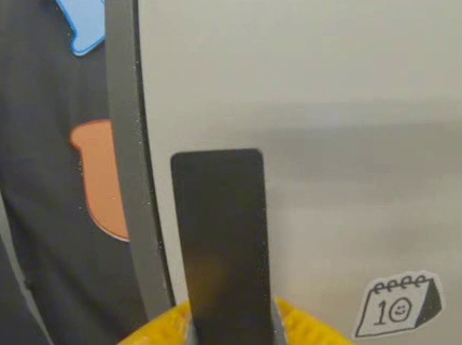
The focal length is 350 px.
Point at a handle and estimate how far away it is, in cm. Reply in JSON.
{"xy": [225, 271], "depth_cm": 12.0}
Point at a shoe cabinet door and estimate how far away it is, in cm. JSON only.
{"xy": [391, 100], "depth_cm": 13.1}
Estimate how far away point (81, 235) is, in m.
0.770
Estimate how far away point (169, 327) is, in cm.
12.2
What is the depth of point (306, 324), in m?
0.121
